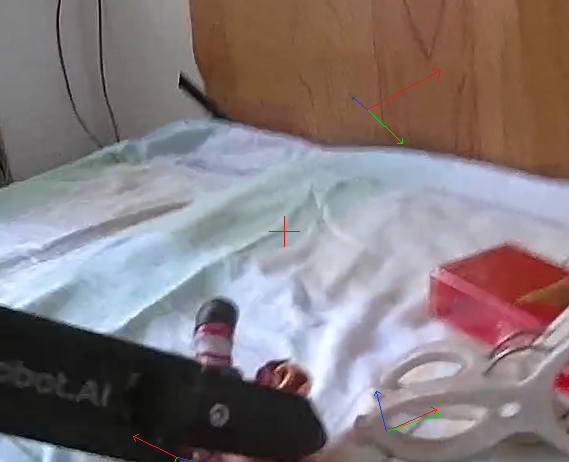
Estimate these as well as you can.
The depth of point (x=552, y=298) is 23.4 cm.
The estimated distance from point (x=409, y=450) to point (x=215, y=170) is 39.4 cm.
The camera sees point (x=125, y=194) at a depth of 50.2 cm.
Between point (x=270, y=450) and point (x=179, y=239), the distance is 23.9 cm.
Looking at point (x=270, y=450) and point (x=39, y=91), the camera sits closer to point (x=270, y=450).
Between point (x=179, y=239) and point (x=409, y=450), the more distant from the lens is point (x=179, y=239).
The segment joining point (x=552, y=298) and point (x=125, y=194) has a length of 36.5 cm.
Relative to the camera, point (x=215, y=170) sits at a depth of 54.1 cm.
